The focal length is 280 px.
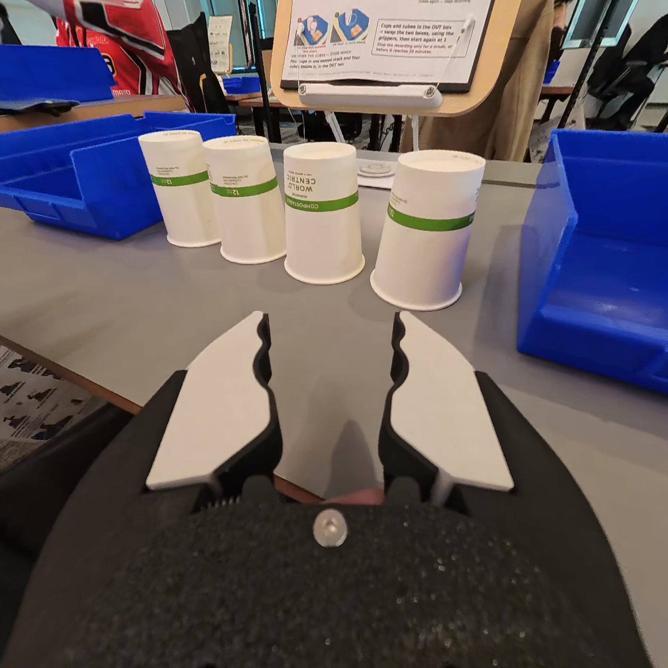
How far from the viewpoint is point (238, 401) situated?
0.079 metres

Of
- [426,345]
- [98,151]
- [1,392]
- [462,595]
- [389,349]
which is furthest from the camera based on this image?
[1,392]

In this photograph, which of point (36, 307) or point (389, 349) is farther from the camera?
point (36, 307)

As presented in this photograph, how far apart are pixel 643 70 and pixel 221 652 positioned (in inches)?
260.67

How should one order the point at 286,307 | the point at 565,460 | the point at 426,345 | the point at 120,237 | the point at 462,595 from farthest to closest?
the point at 120,237 > the point at 286,307 > the point at 565,460 > the point at 426,345 > the point at 462,595

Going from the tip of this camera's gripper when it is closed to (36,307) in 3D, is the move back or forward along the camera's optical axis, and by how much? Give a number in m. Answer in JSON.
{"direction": "forward", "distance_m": 0.124}

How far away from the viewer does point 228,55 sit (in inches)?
108.85

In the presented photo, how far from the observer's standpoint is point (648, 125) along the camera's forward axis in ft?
13.651

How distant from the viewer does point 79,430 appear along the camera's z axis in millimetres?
345

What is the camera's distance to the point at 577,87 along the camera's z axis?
119.5 cm

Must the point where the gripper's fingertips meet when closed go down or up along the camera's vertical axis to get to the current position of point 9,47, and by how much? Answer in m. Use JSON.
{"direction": "up", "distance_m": 0.597}

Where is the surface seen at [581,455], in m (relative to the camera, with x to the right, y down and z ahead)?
(0.139, 0.069, 0.158)

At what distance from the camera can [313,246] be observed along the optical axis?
0.866 ft

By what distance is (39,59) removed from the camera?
2.091 feet

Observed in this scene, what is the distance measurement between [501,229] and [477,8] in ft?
0.895

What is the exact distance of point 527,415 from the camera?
0.177 metres

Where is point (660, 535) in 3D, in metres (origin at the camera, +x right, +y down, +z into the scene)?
(0.153, 0.094, 0.131)

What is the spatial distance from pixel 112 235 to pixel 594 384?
51.4 cm

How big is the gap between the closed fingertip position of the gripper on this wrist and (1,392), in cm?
81.7

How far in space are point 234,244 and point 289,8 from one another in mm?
416

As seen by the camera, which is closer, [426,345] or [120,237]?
[426,345]

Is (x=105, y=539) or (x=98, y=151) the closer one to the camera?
(x=105, y=539)

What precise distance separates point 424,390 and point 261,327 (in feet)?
0.218

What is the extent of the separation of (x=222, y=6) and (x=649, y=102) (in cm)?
703.6

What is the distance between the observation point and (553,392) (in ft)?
0.618

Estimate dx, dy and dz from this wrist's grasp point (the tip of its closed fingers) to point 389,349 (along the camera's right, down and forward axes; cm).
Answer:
(4.4, 2.1, 7.7)

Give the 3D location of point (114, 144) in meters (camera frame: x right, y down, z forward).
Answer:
(-0.251, -0.216, 0.320)
